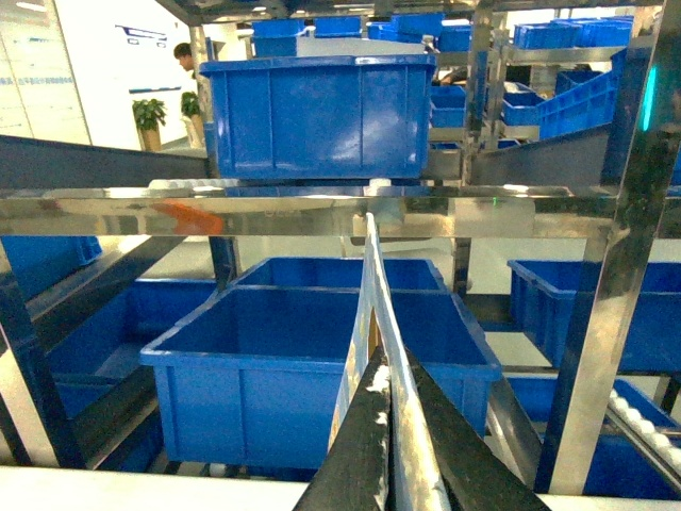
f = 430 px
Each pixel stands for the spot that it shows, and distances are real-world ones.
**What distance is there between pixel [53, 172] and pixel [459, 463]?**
0.68m

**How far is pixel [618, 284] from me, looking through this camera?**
0.37m

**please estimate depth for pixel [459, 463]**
0.06m

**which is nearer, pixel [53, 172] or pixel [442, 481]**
Pixel [442, 481]

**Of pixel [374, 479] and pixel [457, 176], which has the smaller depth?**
Pixel [374, 479]

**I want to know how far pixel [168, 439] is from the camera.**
0.58m

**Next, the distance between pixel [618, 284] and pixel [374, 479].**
0.39m

